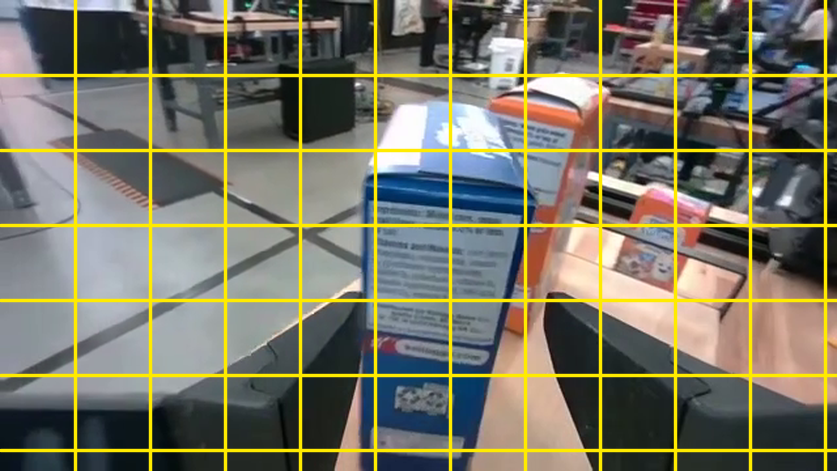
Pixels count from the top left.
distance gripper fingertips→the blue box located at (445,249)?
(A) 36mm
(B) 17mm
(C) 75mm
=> (B)
